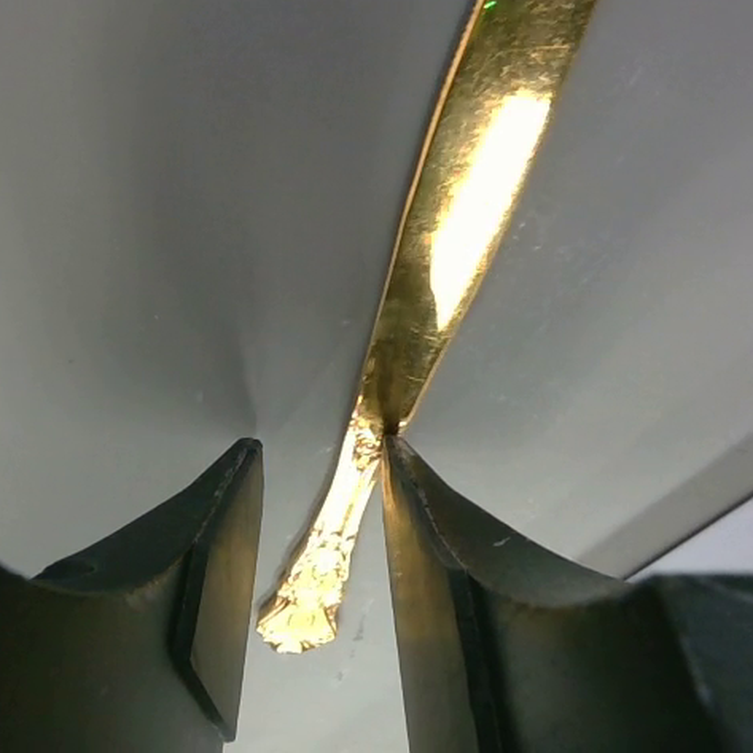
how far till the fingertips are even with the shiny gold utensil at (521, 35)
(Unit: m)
0.023

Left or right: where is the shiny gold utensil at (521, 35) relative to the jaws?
right

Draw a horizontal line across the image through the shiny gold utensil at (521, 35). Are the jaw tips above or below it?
below

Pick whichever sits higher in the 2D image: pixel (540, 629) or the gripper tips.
the gripper tips

